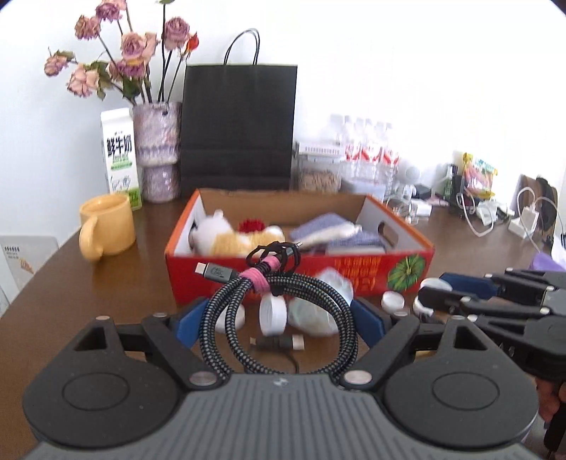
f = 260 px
measured depth of the red cardboard box at [354, 272] - 295 mm.
measured depth of the yellow mug at [106, 230] - 350 mm.
measured depth of the spot at [162, 329] - 83 mm.
measured depth of the spot at [131, 276] - 328 mm.
measured depth of the spot at [422, 290] - 194 mm.
measured depth of the spot at [194, 56] - 538 mm.
the spot at [66, 276] depth value - 303 mm.
depth of the spot at [375, 358] - 68 mm.
